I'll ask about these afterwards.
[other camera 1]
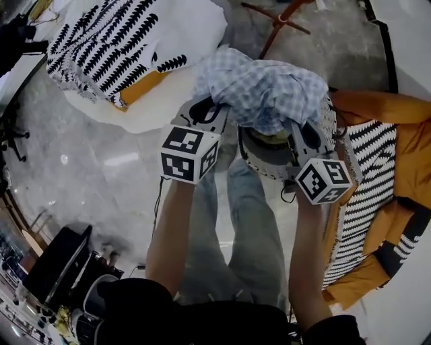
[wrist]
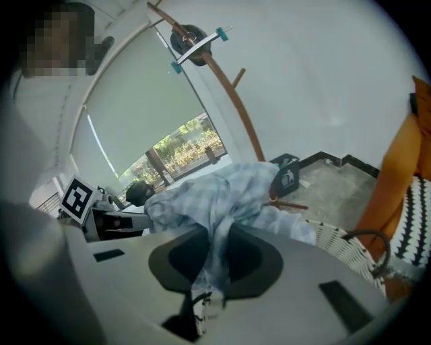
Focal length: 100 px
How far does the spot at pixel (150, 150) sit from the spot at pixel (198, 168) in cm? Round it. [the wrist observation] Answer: Estimated: 67 centimetres.
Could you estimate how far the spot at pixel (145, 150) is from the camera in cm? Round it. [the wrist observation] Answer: 106 centimetres from the camera.
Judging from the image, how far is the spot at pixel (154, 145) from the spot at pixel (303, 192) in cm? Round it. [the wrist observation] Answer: Close to 154 centimetres.
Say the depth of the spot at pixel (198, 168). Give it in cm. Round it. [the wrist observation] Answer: The depth is 122 centimetres.
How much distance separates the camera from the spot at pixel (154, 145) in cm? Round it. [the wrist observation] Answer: Roughly 104 centimetres from the viewpoint.
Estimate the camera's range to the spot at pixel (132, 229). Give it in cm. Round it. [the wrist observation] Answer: Somewhere near 13 centimetres.
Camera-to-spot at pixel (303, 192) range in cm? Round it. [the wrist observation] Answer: Its depth is about 66 centimetres.
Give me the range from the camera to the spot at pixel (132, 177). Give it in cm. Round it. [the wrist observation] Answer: Roughly 138 centimetres.
